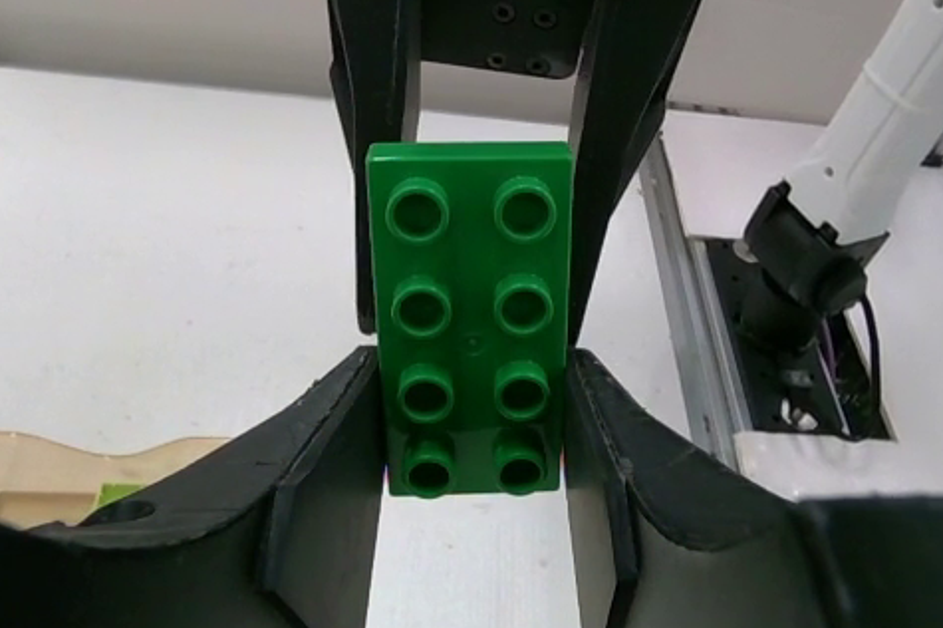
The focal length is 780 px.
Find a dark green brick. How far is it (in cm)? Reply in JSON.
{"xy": [471, 289], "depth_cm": 12.4}
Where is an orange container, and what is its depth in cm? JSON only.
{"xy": [0, 468], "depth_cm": 45.1}
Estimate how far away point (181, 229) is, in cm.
63.2
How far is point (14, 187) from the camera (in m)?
0.634
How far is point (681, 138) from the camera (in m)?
0.805
